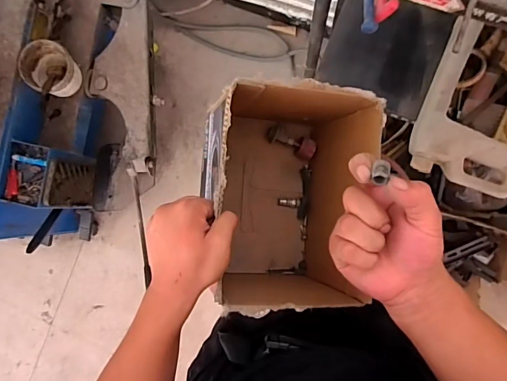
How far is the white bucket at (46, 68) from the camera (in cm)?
108.7
